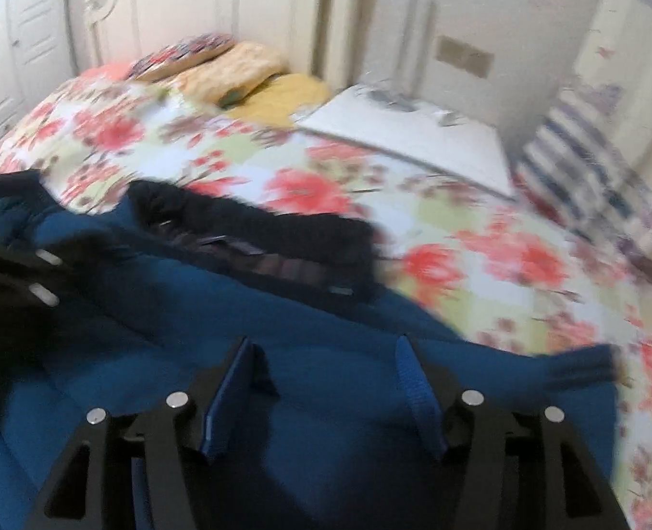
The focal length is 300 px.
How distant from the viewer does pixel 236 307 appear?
0.452 feet

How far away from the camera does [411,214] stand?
0.265m

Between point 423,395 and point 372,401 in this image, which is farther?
point 372,401

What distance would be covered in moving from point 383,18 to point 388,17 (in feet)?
0.066

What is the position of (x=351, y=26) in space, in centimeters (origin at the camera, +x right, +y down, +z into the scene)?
(8.0, -75.0, 70.9)

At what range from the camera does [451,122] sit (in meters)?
0.757

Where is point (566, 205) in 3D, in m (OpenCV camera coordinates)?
(0.604, -0.153, 0.554)

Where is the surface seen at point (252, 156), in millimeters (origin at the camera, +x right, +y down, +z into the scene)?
(-82, -120, 307)

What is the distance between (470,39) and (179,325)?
40.40 inches

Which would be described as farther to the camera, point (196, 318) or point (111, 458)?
point (196, 318)

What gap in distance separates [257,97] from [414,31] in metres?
0.537

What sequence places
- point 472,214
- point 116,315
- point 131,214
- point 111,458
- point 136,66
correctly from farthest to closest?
1. point 136,66
2. point 472,214
3. point 131,214
4. point 116,315
5. point 111,458

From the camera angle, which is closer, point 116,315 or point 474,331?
point 116,315

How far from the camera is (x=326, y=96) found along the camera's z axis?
31.59 inches

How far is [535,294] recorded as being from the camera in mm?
226

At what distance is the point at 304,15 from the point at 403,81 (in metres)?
0.401

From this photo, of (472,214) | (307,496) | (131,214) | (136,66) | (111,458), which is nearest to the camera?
(111,458)

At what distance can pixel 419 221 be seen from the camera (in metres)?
0.261

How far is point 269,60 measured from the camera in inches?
31.44

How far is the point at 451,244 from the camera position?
0.817 feet

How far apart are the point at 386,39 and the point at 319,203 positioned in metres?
0.845

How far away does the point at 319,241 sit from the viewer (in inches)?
7.80

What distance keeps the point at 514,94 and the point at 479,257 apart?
2.819 feet
